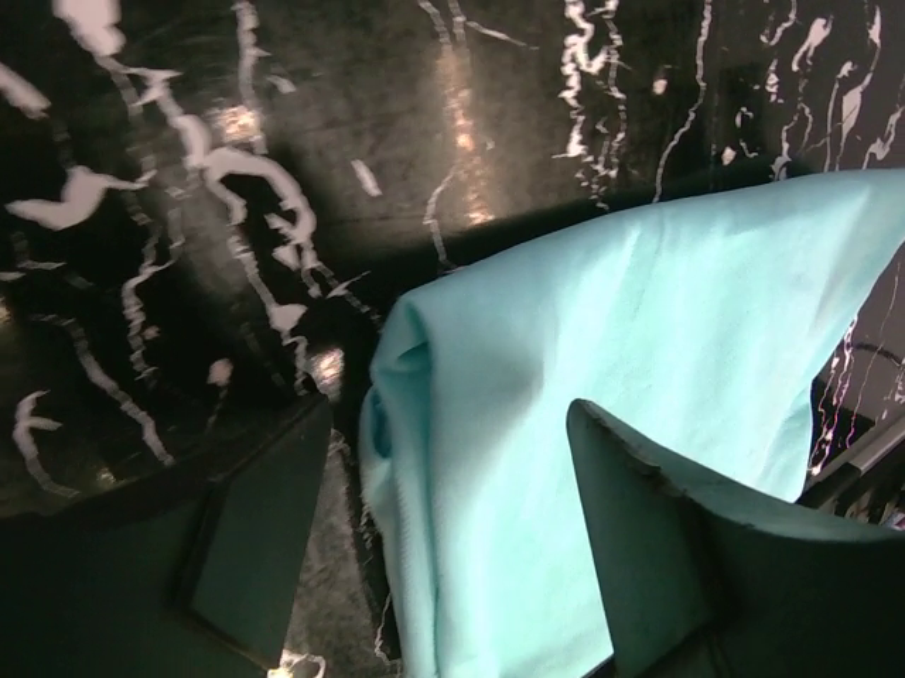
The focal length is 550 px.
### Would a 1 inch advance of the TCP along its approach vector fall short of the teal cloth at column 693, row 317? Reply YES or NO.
YES

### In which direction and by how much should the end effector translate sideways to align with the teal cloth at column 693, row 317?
That's 8 centimetres to the right.

